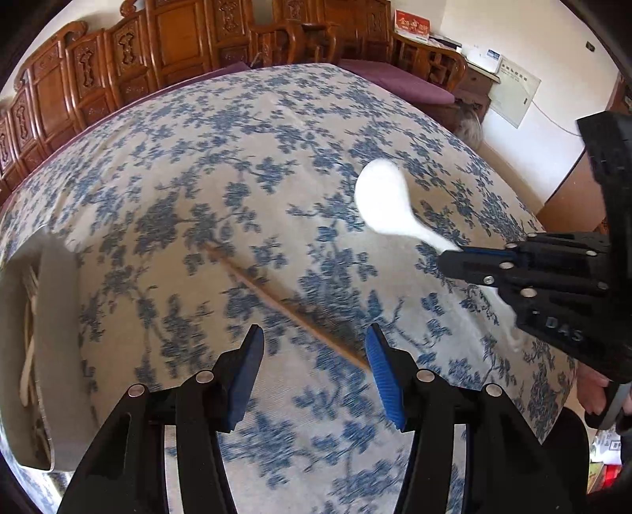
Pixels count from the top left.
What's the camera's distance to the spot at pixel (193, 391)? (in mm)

About 67 millimeters.

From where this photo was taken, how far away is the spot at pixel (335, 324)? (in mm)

About 151 millimeters.

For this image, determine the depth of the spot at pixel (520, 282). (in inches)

About 3.5 inches.

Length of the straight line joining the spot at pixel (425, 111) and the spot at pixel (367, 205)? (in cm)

About 96.0 centimeters.

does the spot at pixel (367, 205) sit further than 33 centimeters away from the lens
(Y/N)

N.

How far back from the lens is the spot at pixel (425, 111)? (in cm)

About 77.4 centimeters.

